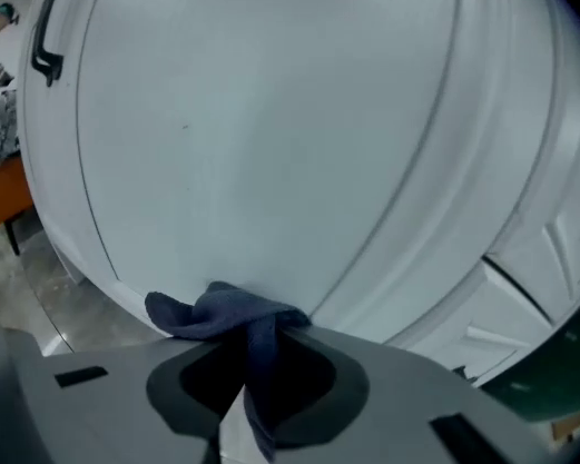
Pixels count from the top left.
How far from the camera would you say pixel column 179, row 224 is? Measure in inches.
2.7
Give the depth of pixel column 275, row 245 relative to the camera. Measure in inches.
2.8
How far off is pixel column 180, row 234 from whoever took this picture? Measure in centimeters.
7.3
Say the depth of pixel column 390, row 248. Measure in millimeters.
64
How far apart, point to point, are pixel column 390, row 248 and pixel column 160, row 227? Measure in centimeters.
10.8
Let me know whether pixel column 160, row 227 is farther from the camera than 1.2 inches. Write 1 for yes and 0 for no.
1
